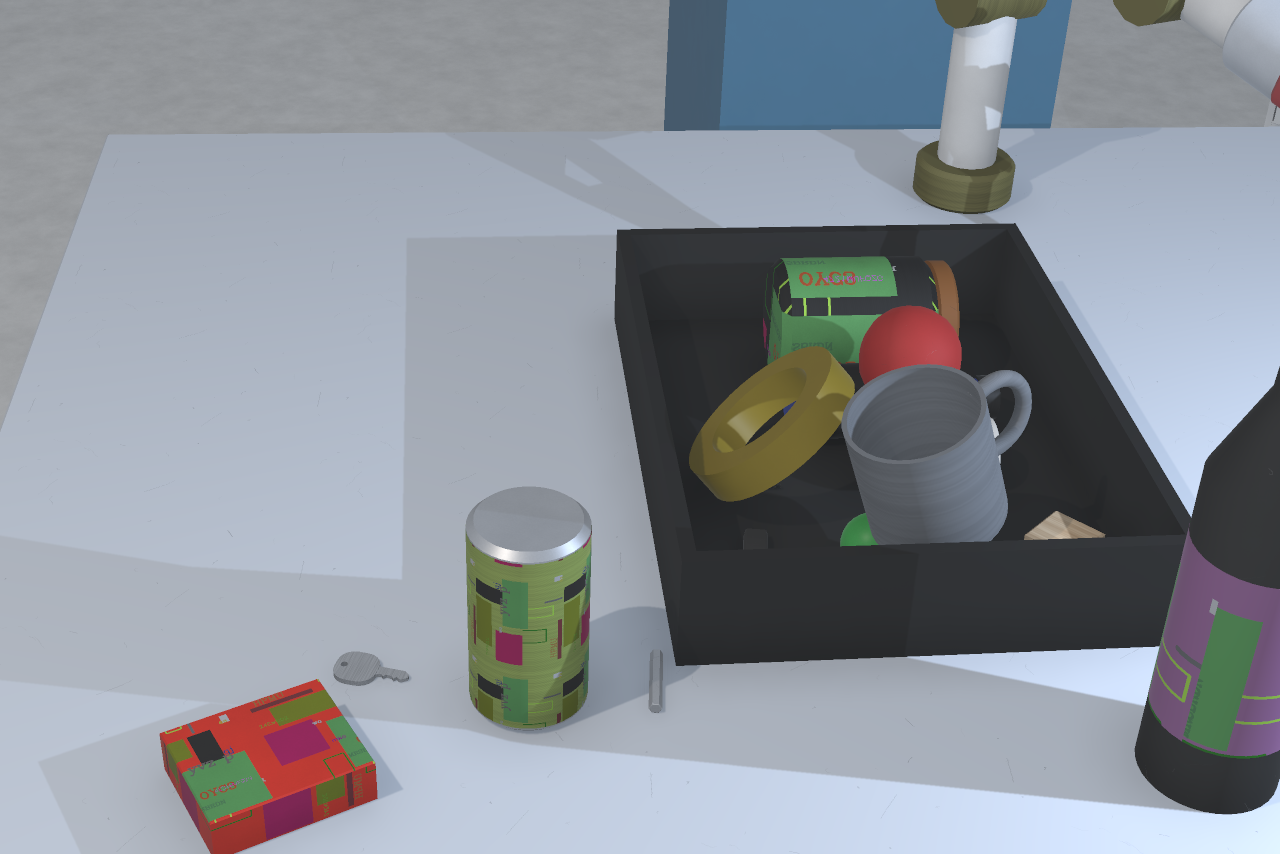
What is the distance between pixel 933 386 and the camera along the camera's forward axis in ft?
3.506

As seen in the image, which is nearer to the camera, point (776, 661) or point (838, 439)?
point (776, 661)

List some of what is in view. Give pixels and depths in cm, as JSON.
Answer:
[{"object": "can", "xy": [528, 607], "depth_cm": 94.2}]

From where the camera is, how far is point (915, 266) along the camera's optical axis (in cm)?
126.8

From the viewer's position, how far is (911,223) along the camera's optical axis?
1.527 m

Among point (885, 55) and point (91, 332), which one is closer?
point (91, 332)

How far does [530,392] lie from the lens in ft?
4.213

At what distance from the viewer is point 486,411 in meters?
1.262

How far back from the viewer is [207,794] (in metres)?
0.909

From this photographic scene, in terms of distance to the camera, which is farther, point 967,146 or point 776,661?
point 967,146

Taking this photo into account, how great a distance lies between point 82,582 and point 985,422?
0.539 meters

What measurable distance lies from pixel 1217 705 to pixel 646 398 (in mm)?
408

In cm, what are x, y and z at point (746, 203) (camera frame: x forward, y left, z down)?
(154.8, -9.0, -19.0)

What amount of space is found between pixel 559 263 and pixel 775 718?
0.543 metres

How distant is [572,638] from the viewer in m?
0.967

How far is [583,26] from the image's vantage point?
12.876 feet

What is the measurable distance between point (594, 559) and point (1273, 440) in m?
0.429

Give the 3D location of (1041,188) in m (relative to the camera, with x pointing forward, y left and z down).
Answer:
(1.592, -0.351, -0.208)
